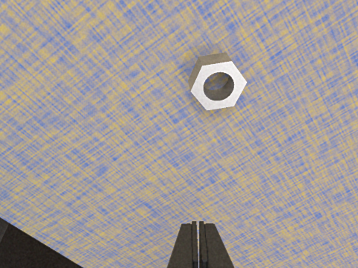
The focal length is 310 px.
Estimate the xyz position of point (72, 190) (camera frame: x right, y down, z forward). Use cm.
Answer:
(-10.7, 5.7, 31.7)

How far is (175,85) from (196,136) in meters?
0.055

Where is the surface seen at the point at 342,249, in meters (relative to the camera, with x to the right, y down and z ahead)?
(0.216, 0.152, 0.410)

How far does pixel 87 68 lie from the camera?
24.9 centimetres

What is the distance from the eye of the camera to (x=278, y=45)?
0.821ft

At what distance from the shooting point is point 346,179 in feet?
1.115

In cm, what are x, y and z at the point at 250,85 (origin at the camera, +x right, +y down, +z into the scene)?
(6.1, -4.2, 26.8)

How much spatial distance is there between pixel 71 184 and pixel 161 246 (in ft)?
0.451

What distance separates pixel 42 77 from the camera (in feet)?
0.819

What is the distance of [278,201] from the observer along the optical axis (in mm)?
350

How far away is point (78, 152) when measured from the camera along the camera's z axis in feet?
0.957

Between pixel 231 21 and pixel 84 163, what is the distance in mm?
183

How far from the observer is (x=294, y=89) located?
0.273m

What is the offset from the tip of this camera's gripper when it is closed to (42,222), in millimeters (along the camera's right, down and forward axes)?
(-152, 59, 238)

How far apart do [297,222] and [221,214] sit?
9.7 centimetres

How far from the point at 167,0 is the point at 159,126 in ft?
0.349

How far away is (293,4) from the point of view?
9.19 inches

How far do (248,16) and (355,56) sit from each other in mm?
101

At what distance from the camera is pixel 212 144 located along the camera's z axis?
29.9 centimetres
